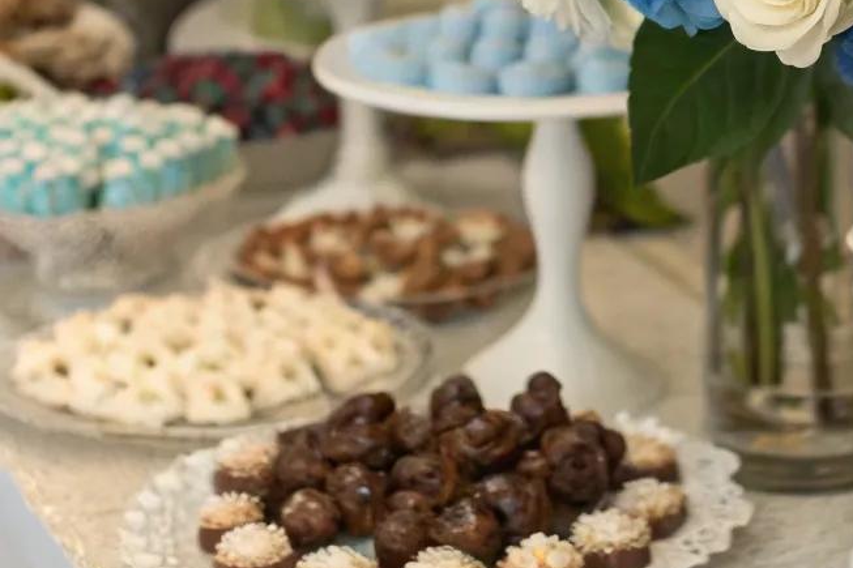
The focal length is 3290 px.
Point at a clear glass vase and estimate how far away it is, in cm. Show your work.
Position in the image: (783, 311)
Edges: (783, 139), (790, 491)
Apparent span = √((790 - 783)² + (491 - 139)²) = 352 px
Physical span ≈ 17.5 cm
Depth = focal length × physical span / apparent span = 3290 × 17.5 / 352 = 163.6 cm
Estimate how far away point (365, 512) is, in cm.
150.4
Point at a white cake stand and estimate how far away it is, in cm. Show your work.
Position in the image: (551, 234)
Edges: (344, 34), (621, 408)
Apparent span = √((621 - 344)² + (408 - 34)²) = 465 px
Physical span ≈ 24.8 cm
Depth = focal length × physical span / apparent span = 3290 × 24.8 / 465 = 175.5 cm
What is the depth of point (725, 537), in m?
1.514
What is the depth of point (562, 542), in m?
1.461
